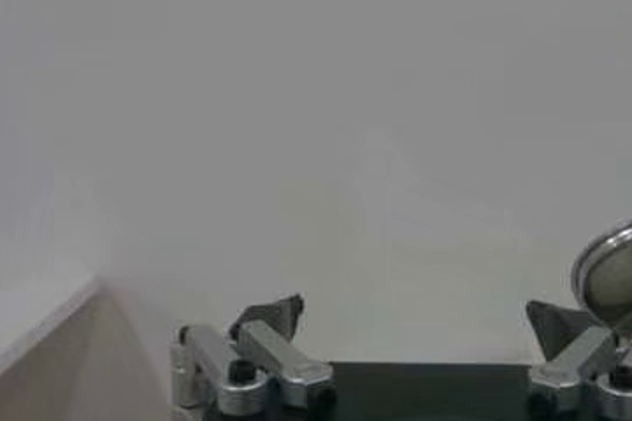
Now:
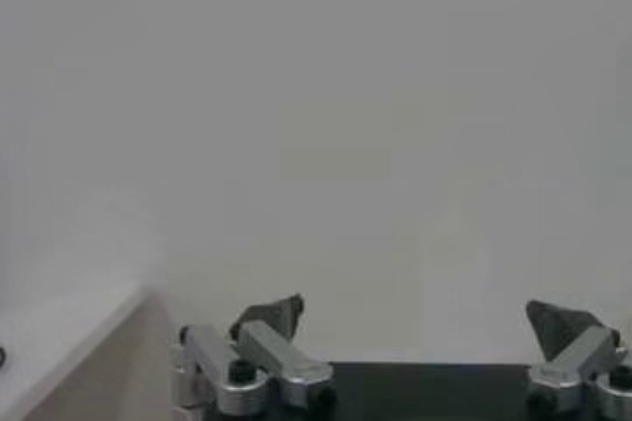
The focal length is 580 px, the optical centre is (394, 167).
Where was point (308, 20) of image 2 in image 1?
[268, 16]
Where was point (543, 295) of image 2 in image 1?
[495, 294]
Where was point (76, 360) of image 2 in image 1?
[21, 351]
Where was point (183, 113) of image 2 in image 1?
[140, 105]
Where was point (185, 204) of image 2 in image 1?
[140, 196]
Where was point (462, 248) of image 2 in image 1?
[417, 246]
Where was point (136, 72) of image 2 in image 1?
[92, 63]
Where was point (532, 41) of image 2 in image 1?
[489, 44]
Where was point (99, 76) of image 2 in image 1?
[54, 65]
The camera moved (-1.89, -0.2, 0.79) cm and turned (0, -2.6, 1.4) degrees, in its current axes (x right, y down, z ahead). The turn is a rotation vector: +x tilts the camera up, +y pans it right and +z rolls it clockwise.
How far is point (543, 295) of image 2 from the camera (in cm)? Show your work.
Same point in image 1: (495, 294)
Lens distortion: small
With the camera's turn undone = (495, 294) rotated by (0, 2.6, -1.4) degrees = (525, 292)
Shift in x = 525 − 543 = -18 px
Pixels from centre = 525 − 394 = 131 px
Depth = (focal length × move right − pixels from centre × move ahead) ÷ shift = (580 × (-1.89) − 131 × 0.79) ÷ (-18) = (-1096.2 − 103.49) ÷ (-18) = -1199.69 ÷ (-18) = 66.6 cm
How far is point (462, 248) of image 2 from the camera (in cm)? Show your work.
Same point in image 1: (417, 246)
Lens distortion: small
With the camera's turn undone = (417, 246) rotated by (0, 2.6, -1.4) degrees = (445, 245)
Shift in x = 445 − 462 = -17 px
Pixels from centre = 445 − 394 = 51 px
Depth = (focal length × move right − pixels from centre × move ahead) ÷ shift = (580 × (-1.89) − 51 × 0.79) ÷ (-17) = (-1096.2 − 40.29) ÷ (-17) = -1136.49 ÷ (-17) = 66.9 cm
